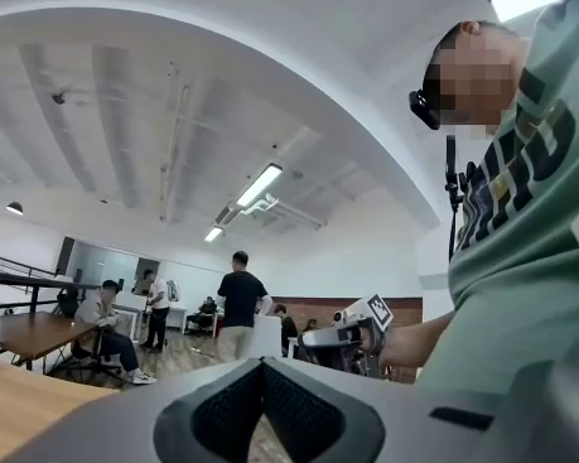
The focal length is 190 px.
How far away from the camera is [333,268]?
318.7cm

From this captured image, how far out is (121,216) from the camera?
424.9cm

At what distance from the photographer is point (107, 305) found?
4.318 ft

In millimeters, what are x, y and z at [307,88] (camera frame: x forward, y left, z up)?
(846, -103, 687)

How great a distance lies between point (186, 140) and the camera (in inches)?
102.45

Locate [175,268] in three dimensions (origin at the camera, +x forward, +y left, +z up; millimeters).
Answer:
(4786, 3247, -988)

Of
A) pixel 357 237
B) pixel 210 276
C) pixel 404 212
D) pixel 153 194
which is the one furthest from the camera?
pixel 210 276

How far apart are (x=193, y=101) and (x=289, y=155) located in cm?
145.5

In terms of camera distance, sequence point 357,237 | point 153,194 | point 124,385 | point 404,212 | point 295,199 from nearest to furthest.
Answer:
1. point 124,385
2. point 404,212
3. point 357,237
4. point 295,199
5. point 153,194

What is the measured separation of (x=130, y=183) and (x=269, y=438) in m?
5.507

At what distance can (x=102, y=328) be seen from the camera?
1132mm

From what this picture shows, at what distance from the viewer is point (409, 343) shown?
0.273 meters

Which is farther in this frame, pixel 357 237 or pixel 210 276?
pixel 210 276

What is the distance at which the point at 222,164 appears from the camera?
10.422 ft

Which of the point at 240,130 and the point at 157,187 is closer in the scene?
the point at 240,130

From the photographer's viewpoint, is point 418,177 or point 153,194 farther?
point 153,194

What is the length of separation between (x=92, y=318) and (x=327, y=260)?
335.8 centimetres

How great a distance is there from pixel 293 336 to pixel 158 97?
4119mm

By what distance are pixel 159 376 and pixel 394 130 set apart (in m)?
3.665

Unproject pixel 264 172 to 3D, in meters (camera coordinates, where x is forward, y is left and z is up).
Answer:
(2.516, 0.319, 0.794)

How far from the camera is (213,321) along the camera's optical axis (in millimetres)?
4800

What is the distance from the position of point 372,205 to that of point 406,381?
2.432 m

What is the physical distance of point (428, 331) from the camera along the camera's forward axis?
269 millimetres
